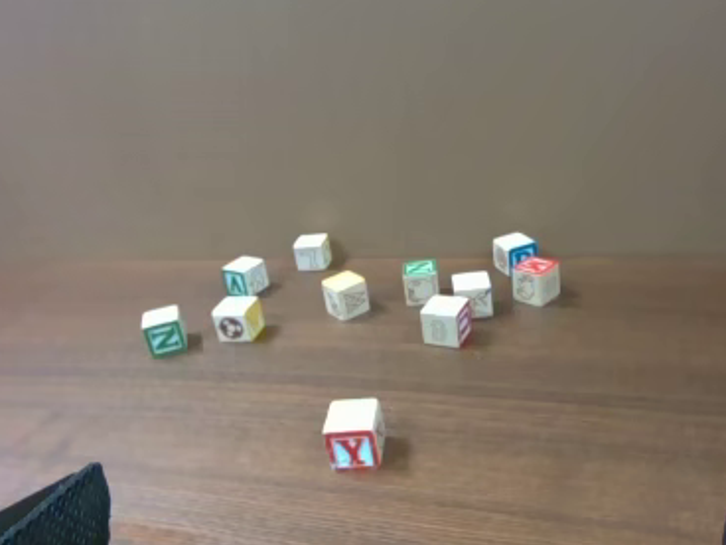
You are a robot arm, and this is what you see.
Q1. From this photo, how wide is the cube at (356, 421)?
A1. The cube at (356, 421): about 3.5cm.

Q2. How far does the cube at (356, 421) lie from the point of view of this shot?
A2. About 38.2cm.

